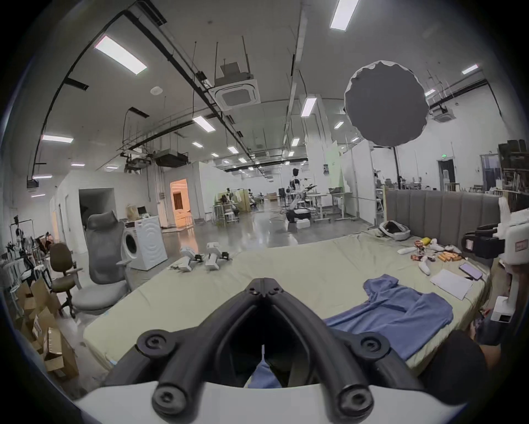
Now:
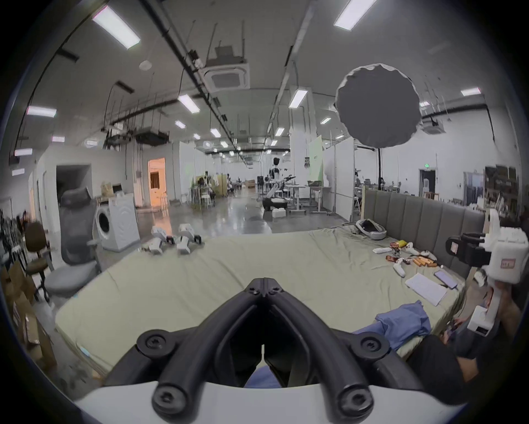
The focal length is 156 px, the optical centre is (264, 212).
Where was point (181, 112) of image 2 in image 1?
[197, 132]
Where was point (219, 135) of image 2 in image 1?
[237, 151]
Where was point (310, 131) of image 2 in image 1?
[325, 137]
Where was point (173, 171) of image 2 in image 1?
[195, 190]
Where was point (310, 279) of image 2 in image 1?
[336, 286]
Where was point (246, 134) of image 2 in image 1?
[263, 148]
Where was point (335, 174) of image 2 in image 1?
[355, 178]
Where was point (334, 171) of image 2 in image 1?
[353, 175]
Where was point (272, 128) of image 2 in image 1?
[288, 139]
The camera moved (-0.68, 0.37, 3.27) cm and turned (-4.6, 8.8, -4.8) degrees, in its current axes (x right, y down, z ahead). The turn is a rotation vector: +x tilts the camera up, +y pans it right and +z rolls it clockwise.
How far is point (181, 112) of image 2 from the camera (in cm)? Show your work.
Match in image 1: (197, 132)
Lens distortion: too large to triangulate
Depth ≈ 551.3 cm
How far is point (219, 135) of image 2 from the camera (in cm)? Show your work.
Match in image 1: (237, 151)
Lens distortion: too large to triangulate
Depth ≈ 678.2 cm
